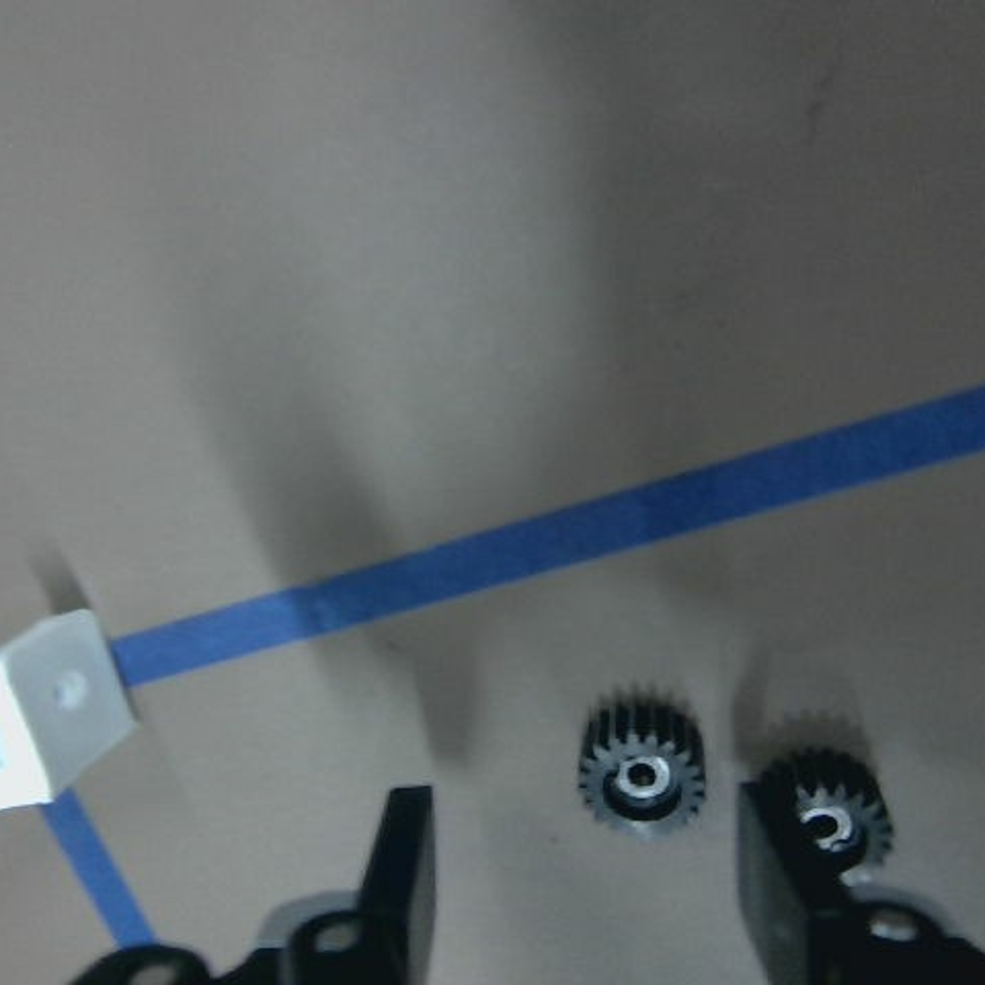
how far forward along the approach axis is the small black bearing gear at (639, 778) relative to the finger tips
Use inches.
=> 0.2 inches
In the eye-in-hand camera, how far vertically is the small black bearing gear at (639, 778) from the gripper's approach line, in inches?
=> up: 0.3 inches
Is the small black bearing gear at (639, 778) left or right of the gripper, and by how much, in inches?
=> right: 0.4 inches
